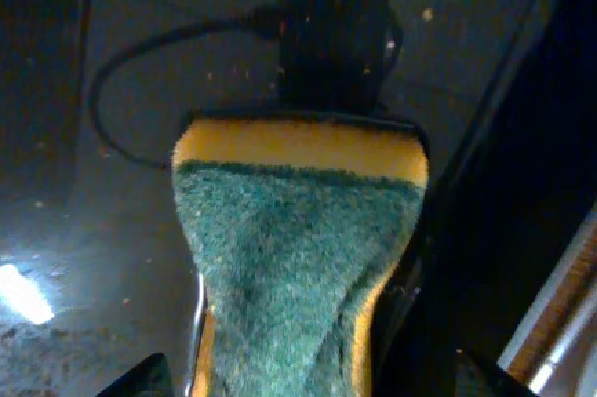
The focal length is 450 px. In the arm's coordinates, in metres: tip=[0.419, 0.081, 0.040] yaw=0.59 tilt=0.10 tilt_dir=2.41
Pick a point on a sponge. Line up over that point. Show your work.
Sponge: pixel (287, 287)
Going straight down, the gripper lands at: (314, 345)
Gap right in the image ~ -0.006 m
Gap up in the image ~ 0.016 m
Image right, in the arm's axes = (cos(yaw), sin(yaw)) = (cos(0.59), sin(0.59)) = (0.831, 0.556)
Image up, in the arm's axes = (-sin(yaw), cos(yaw)) = (-0.556, 0.831)
Move = gap right * image right + gap up * image up = -0.006 * (0.831, 0.556) + 0.016 * (-0.556, 0.831) = (-0.014, 0.010) m
Goal = tip + move = (0.419, 0.081) + (-0.014, 0.010) = (0.405, 0.091) m
Length of the move = sqrt((-0.014)**2 + 0.010**2) = 0.017 m
Lined up before moving (within 0.02 m)? 0.017 < 0.02, so yes
